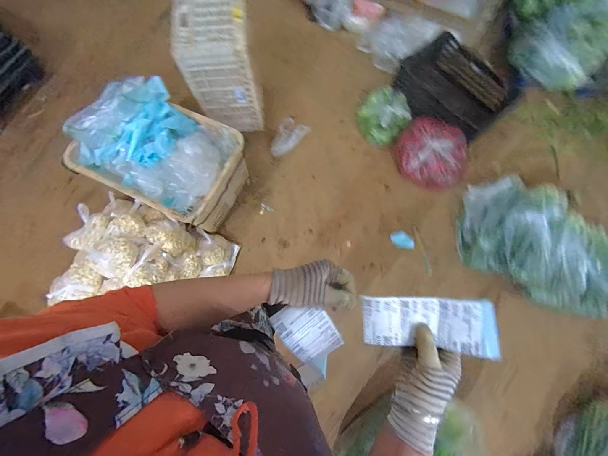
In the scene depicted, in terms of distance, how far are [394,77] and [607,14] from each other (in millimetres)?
993

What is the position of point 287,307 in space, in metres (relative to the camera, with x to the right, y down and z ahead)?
(-0.025, 0.118, 0.391)

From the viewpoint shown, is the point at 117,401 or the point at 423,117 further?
the point at 423,117

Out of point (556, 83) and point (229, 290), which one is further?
point (556, 83)

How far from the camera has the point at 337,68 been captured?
1.64 meters

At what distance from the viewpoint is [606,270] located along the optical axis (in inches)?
47.22

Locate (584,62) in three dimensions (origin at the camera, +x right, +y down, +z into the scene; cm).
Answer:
(148.5, -87.5, 140.6)

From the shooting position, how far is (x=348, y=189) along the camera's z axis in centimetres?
151.1

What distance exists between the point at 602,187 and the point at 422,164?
0.96 m

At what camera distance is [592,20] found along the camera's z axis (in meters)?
1.31

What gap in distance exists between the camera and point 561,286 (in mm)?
1153

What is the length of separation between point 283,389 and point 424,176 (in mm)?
1373

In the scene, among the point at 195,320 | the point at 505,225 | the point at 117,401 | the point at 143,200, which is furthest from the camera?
the point at 505,225

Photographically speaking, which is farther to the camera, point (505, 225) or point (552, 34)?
point (552, 34)

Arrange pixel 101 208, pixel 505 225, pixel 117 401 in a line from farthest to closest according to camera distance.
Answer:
pixel 101 208
pixel 505 225
pixel 117 401

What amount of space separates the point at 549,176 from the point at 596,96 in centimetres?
61.0

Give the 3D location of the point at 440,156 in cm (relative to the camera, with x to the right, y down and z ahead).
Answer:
(69.0, -36.0, 134.5)

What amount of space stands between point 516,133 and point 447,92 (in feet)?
1.37

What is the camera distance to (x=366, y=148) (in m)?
1.50

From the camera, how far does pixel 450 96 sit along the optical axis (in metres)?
1.46

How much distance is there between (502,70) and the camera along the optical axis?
1.62 metres

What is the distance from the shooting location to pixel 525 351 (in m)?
1.19

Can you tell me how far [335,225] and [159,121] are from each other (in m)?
0.95
